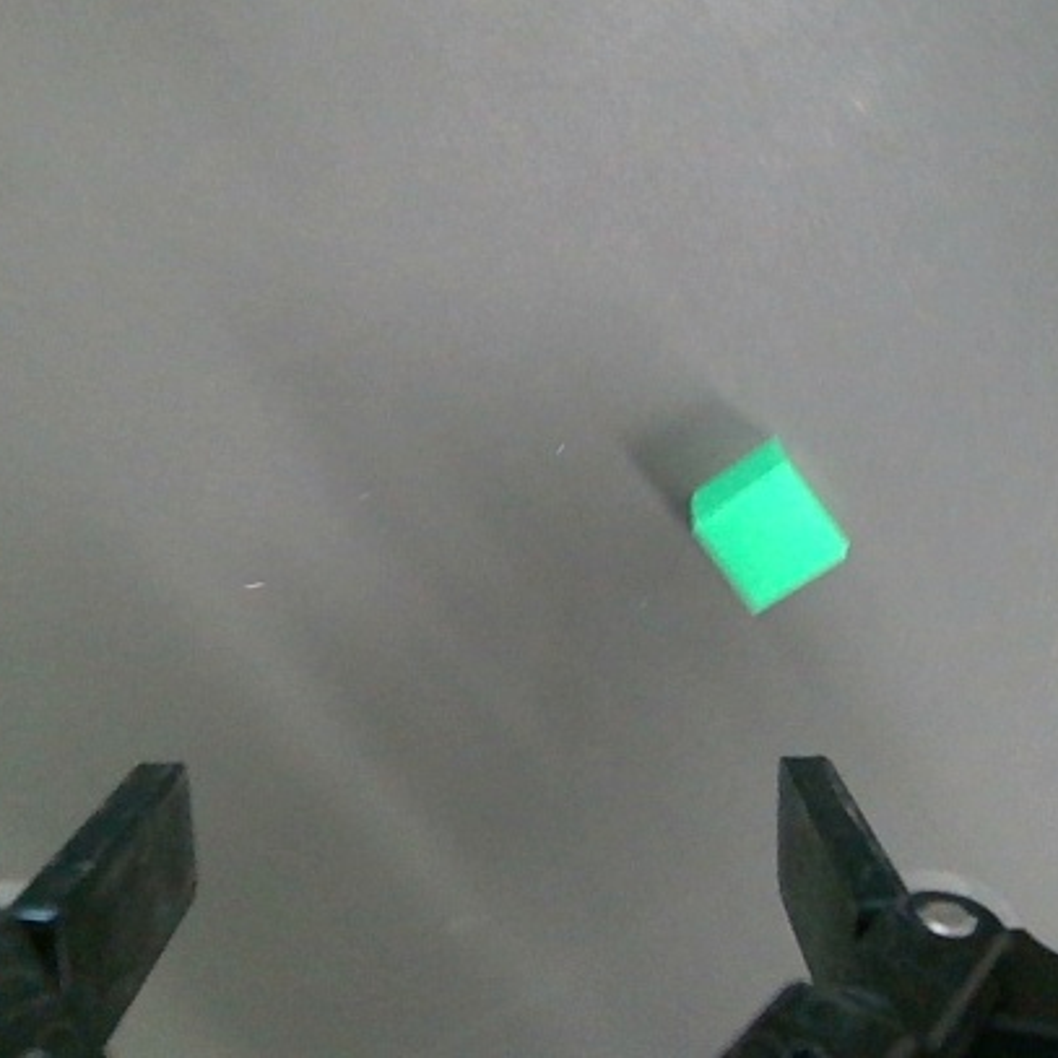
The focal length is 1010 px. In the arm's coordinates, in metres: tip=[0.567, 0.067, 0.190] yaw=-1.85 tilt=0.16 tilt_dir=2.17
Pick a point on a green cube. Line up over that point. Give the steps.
Green cube: at (770, 536)
Going straight down, the gripper lands at: (578, 506)
Gap right in the image ≈ 0.062 m
Gap up in the image ≈ 0.000 m
Image right, in the arm's axes = (cos(yaw), sin(yaw)) = (cos(-1.85), sin(-1.85)) = (-0.276, -0.961)
Image up, in the arm's axes = (-sin(yaw), cos(yaw)) = (0.961, -0.276)
Move = gap right · image right + gap up · image up = 0.062 · (-0.276, -0.961) + 0.000 · (0.961, -0.276) = (-0.017, -0.060) m
New position = tip + move = (0.567, 0.067) + (-0.017, -0.060) = (0.550, 0.007) m
Distance to move = √((-0.017)² + (-0.060)²) = 0.062 m
Already lined up (within 0.02 m)? 0.062 ≥ 0.02, so no
